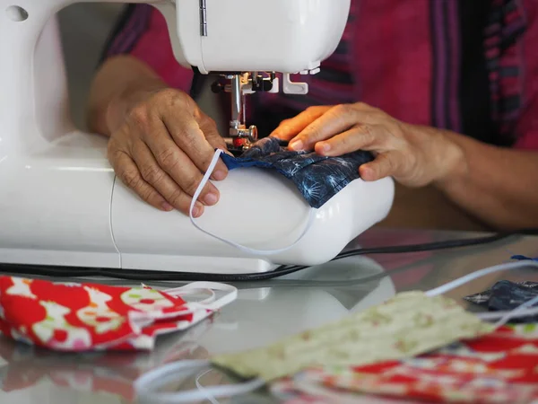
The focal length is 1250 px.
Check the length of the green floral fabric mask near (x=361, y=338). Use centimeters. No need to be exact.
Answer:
around 17 cm
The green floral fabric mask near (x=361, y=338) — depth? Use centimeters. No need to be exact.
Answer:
77 cm or so.
